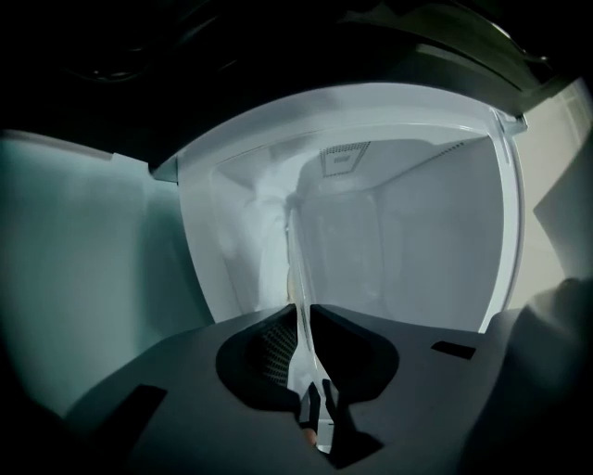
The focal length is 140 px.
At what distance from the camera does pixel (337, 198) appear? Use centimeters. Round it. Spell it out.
thirty centimetres

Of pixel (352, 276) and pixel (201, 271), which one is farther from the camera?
pixel (352, 276)

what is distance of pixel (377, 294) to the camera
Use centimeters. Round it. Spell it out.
thirty centimetres

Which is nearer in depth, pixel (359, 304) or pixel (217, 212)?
pixel (217, 212)

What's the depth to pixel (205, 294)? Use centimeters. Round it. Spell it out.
eight centimetres

